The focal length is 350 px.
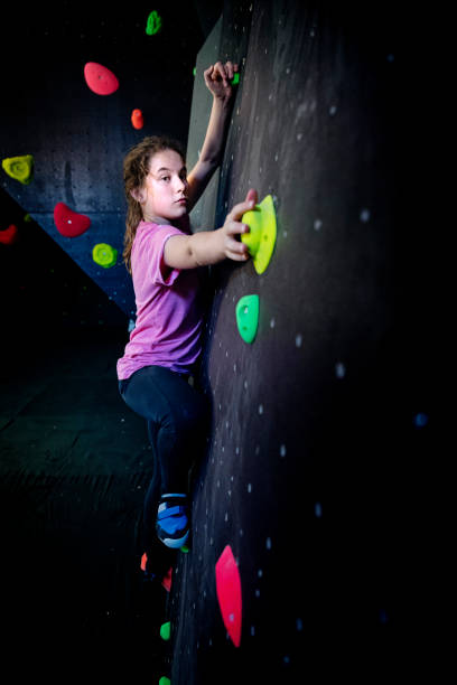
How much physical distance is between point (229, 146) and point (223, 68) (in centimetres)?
17

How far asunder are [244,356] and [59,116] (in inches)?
167

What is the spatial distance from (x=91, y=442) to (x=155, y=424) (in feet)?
4.27

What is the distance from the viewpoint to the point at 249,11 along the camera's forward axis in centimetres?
80

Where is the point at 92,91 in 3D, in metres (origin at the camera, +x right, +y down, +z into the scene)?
(-1.38, -2.55, 3.55)

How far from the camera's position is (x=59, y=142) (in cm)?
375

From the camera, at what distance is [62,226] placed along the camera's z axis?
3789 mm

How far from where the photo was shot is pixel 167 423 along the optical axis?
3.01 ft

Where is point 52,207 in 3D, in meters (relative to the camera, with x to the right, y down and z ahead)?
(-2.01, -1.54, 3.99)

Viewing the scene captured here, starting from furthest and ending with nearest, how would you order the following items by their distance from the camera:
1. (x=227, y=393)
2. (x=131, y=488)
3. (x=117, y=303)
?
(x=117, y=303) → (x=131, y=488) → (x=227, y=393)

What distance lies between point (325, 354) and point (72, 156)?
4.39 meters

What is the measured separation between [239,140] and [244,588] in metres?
0.88

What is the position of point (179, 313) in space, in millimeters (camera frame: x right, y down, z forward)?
(-150, -88, 1077)

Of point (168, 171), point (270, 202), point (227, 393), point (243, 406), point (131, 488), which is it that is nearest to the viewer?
point (270, 202)

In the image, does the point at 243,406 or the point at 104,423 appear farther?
the point at 104,423

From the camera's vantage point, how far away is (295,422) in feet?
1.34

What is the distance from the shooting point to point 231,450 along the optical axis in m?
0.66

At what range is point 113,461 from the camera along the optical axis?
1.98 metres

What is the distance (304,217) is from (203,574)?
746mm

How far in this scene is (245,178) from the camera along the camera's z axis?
693 mm

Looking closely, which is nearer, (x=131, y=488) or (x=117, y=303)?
(x=131, y=488)

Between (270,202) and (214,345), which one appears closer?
(270,202)

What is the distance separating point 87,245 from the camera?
13.7 ft
